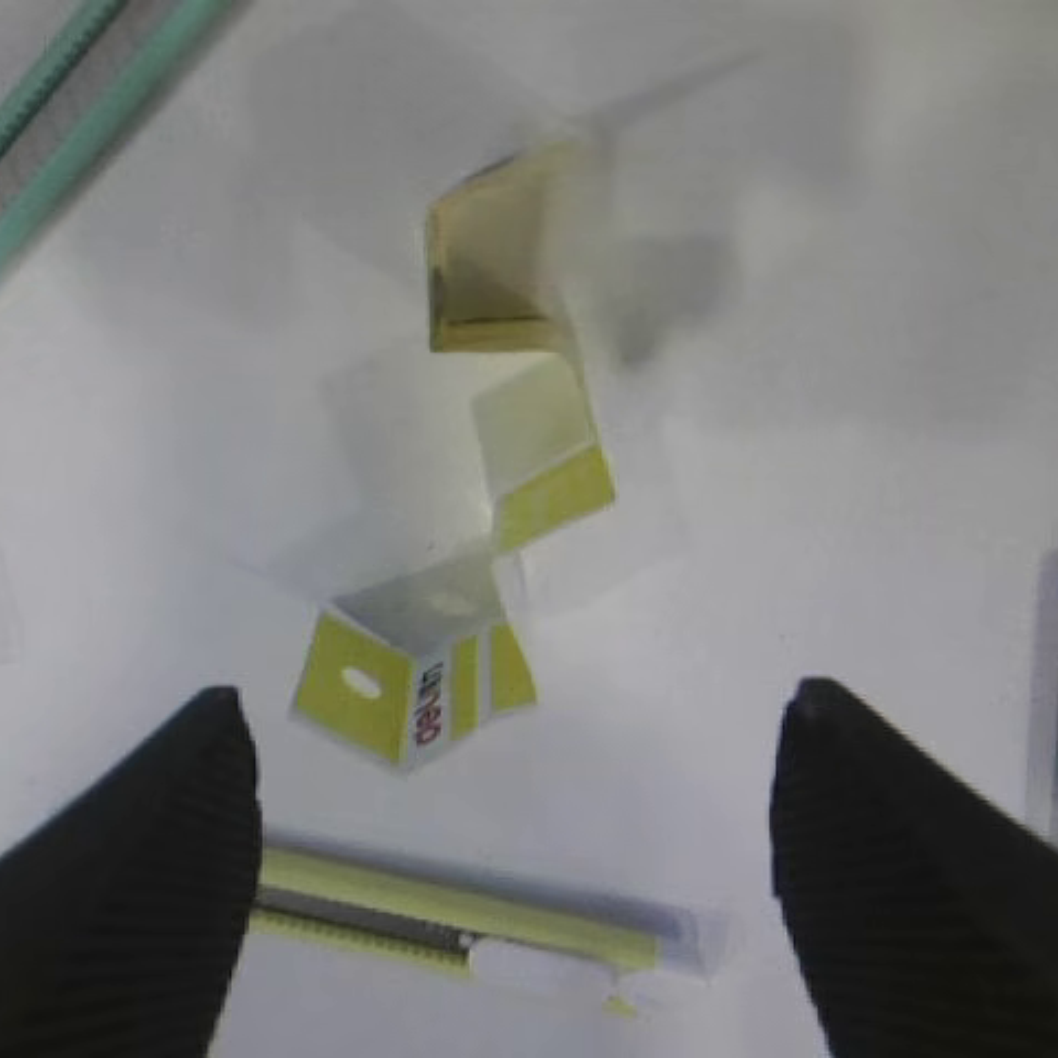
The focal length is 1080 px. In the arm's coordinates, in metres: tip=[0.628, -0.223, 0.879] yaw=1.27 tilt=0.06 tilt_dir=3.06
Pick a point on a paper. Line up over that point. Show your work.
Paper: at (494, 463)
Going straight down, the gripper lands at: (505, 528)
Gap right in the picture ~ -0.001 m
Gap up in the picture ~ 0.001 m
Picture right, in the arm's axes = (cos(yaw), sin(yaw)) = (cos(1.27), sin(1.27)) = (0.296, 0.955)
Picture up, in the arm's axes = (-sin(yaw), cos(yaw)) = (-0.955, 0.296)
Move = gap right * picture right + gap up * picture up = -0.001 * (0.296, 0.955) + 0.001 * (-0.955, 0.296) = (-0.001, -0.001) m
Target = tip + move = (0.628, -0.223) + (-0.001, -0.001) = (0.627, -0.224) m
Length of the move = sqrt((-0.001)**2 + (-0.001)**2) = 0.001 m
Lined up already (within 0.02 m)? 0.001 < 0.02, so yes
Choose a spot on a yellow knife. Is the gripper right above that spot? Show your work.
Yellow knife: at (472, 929)
Going straight down, the gripper lands at: (505, 528)
Gap right in the picture ~ -0.006 m
Gap up in the picture ~ -0.089 m
Picture right, in the arm's axes = (cos(yaw), sin(yaw)) = (cos(1.27), sin(1.27)) = (0.296, 0.955)
Picture up, in the arm's axes = (-sin(yaw), cos(yaw)) = (-0.955, 0.296)
Move = gap right * picture right + gap up * picture up = -0.006 * (0.296, 0.955) + (-0.089) * (-0.955, 0.296) = (0.083, -0.032) m
Target = tip + move = (0.628, -0.223) + (0.083, -0.032) = (0.711, -0.255) m
Length of the move = sqrt(0.083**2 + (-0.032)**2) = 0.089 m
Lined up (within 0.02 m)? 0.089 >= 0.02, so no
